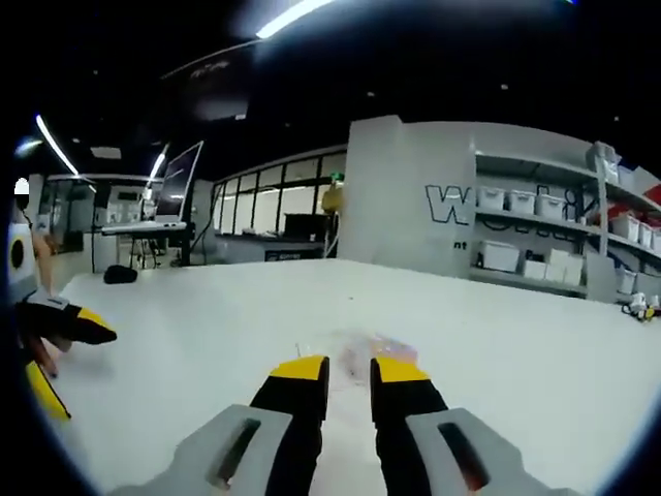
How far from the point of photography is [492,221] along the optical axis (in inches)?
88.84

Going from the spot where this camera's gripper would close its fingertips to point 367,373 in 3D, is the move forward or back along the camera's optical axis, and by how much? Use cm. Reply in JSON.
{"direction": "forward", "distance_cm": 7.2}

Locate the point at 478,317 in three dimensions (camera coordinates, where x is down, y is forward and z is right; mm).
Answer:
(126, 377, 281)

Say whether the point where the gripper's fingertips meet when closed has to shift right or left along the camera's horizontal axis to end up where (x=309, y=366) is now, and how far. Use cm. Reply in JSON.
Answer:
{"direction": "left", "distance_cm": 2.8}

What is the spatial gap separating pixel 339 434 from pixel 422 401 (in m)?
0.092

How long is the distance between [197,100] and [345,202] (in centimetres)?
284.5

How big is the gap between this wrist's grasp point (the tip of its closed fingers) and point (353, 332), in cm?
18.1

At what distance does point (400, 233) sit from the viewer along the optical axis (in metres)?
2.889

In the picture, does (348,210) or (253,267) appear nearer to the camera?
(253,267)

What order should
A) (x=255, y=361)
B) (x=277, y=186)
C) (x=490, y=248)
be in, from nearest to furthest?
(x=255, y=361)
(x=490, y=248)
(x=277, y=186)

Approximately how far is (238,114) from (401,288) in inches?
27.09

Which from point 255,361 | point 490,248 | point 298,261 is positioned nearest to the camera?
point 255,361

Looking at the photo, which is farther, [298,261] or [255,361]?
[298,261]

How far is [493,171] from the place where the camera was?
6.713 ft

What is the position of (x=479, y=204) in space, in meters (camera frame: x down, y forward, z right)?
(-0.562, 1.930, 1.443)

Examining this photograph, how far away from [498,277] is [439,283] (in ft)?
5.425

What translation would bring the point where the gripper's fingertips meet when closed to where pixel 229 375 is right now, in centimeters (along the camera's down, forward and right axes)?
(5.5, 3.3, -11.7)

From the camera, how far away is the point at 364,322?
33.9 centimetres

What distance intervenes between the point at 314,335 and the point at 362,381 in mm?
111

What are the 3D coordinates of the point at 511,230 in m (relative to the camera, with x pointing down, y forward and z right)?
(-0.332, 2.136, 2.130)

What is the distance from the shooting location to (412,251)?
2816 mm

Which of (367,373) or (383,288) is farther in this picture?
(383,288)

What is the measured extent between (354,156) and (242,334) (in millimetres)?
3325

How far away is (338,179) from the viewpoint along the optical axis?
3.934m

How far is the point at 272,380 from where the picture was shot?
0.263 ft

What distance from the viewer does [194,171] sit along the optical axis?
0.480 m

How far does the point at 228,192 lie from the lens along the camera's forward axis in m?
5.616
